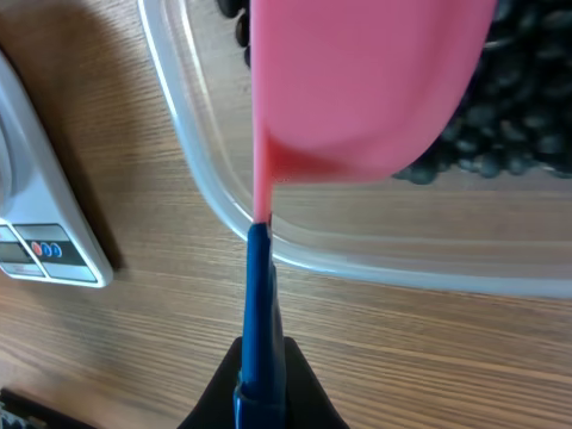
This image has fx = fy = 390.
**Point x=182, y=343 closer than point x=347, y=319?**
No

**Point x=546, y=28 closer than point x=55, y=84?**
Yes

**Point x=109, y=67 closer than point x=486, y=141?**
No

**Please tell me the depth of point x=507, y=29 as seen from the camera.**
11.2 cm

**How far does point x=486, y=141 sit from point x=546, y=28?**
3.3 cm

